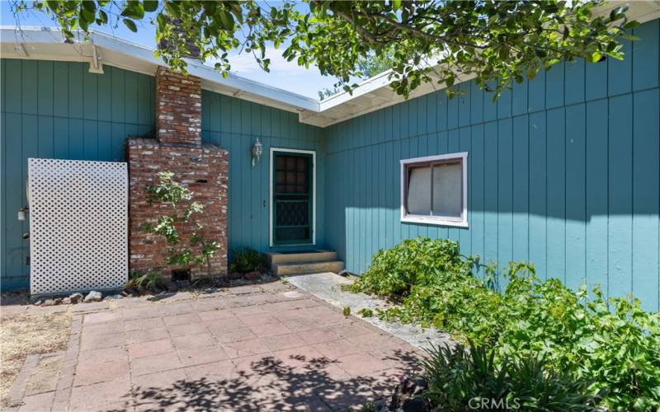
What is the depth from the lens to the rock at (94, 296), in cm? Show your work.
Edge pixels: (83, 299), (103, 297)
Physical span parallel to the image plane ≈ 27.0 cm
Apparent span = √((103 - 83)² + (299 - 297)²) = 20 px
Focal length ≈ 390 px
Depth = focal length · physical span / apparent span = 390 · 27.0 / 20 = 526.5 cm
